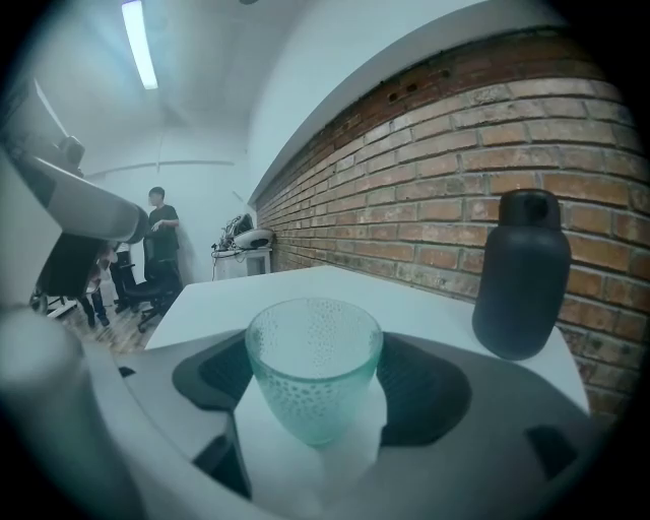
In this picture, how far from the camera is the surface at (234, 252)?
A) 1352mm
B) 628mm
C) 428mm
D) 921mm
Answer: A)
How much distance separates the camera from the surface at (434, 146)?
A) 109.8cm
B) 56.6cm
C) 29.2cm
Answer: C)
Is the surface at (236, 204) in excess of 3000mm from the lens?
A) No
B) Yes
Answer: A)
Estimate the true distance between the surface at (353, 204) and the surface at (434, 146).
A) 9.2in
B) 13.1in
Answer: B)
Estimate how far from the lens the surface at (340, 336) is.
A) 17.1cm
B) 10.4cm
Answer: B)
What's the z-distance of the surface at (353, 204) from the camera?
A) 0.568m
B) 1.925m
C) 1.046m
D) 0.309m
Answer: A)
